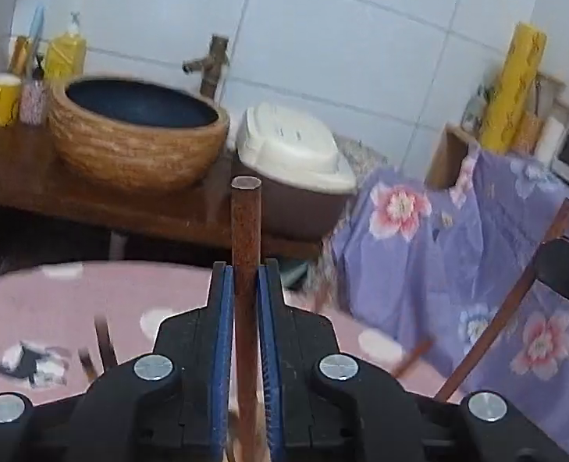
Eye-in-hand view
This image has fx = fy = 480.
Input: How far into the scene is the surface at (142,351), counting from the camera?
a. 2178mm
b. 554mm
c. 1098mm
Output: b.
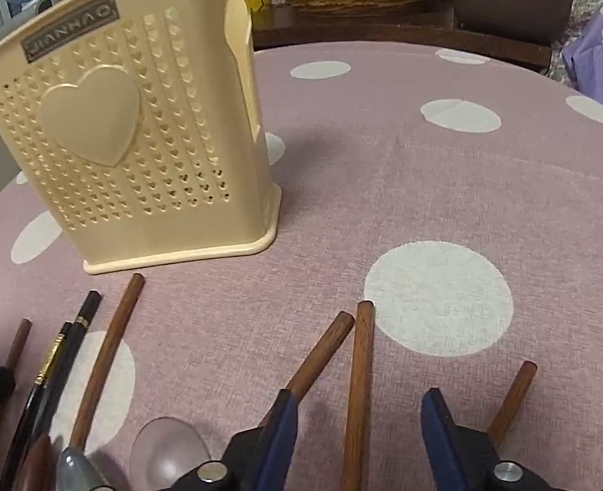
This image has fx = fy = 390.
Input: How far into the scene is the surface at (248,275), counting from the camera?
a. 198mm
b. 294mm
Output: a.
